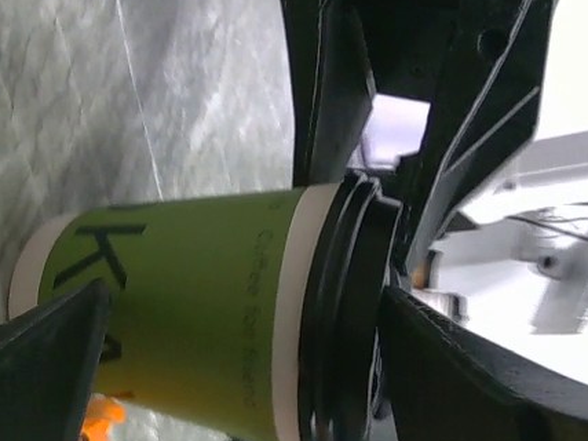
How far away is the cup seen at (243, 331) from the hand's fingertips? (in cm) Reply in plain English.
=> Something like 1.4 cm.
